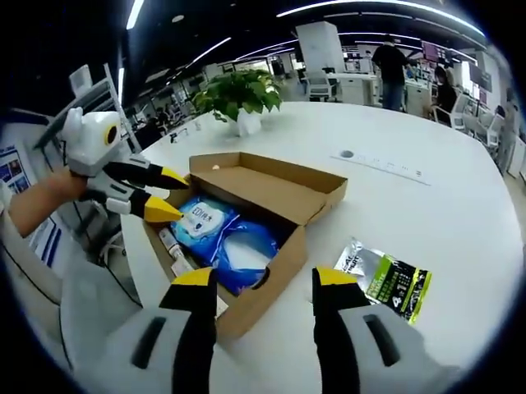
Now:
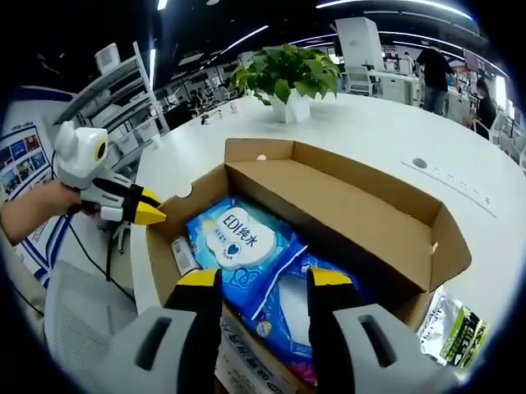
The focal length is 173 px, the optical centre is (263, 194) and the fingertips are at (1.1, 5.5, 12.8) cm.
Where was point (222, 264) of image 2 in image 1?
[192, 236]
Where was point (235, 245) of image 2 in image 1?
[200, 223]
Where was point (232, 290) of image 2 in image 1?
[198, 247]
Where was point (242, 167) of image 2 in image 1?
[202, 175]
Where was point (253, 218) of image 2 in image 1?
[210, 207]
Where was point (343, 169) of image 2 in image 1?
[274, 168]
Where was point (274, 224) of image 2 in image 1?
[222, 207]
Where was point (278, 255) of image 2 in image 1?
[223, 222]
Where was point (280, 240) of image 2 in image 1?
[226, 215]
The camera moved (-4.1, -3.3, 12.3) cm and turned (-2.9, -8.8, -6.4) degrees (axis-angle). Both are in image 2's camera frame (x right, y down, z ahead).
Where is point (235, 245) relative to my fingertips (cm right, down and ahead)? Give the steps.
In image 1: (200, 223)
Lens distortion: small
Corrected for the turn = (200, 223) rotated by (2.9, 8.8, 6.4) degrees = (227, 208)
Disparity in y = 208 − 245 = -37 px
Pixels from centre = 208 − 194 = 14 px
Depth = (focal length × move down − pixels from centre × move ahead) / disparity = (173 × (-3.3) − 14 × 12.3) / (-37) = (-570.9 − 172.2) / (-37) = -743.1 / (-37) = 20.1 cm
Right of the camera ≈ -3.4 cm
Down from the camera ≈ 6.2 cm
Offset = (right, down, depth) − fingertips = (-3.4, 6.2, 20.1) − (1.1, 5.5, 12.8) = (-4.5, 0.7, 7.3) cm
Would the fingertips close on that exact spot? no
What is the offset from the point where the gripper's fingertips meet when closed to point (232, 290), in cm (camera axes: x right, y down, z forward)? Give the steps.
In image 1: (198, 247)
Lens distortion: too large to triangulate
Estimated depth ≈ 15.5 cm
Right of the camera ≈ -3.2 cm
Down from the camera ≈ 9.9 cm
Offset = (right, down, depth) − fingertips = (-3.2, 9.9, 15.5) − (1.1, 5.5, 12.8) = (-4.3, 4.4, 2.7) cm
Would the fingertips close on that exact spot? no
